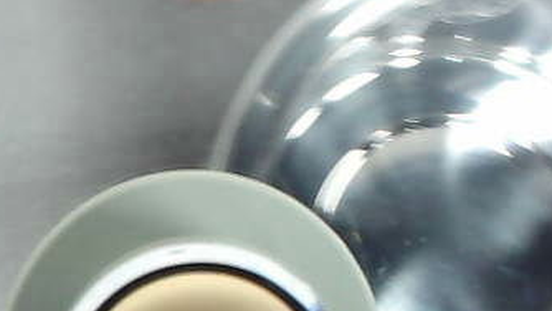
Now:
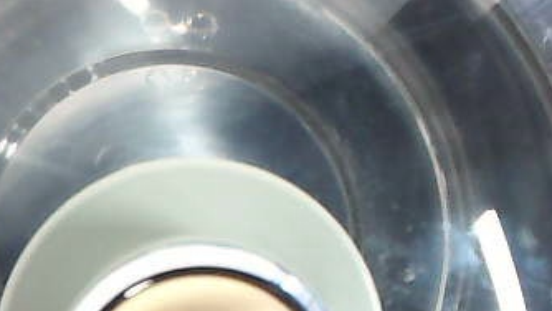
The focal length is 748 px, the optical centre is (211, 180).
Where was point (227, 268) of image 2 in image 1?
moved
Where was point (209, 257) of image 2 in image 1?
moved
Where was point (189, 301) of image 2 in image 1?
moved
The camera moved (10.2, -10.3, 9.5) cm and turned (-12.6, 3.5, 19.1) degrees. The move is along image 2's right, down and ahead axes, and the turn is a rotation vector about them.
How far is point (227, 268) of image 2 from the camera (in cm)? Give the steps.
In image 1: it moved, so can't triangulate
Estimated depth ~ 11.2 cm
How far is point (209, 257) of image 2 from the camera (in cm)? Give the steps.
In image 1: it moved, so can't triangulate
Estimated depth ~ 11.2 cm
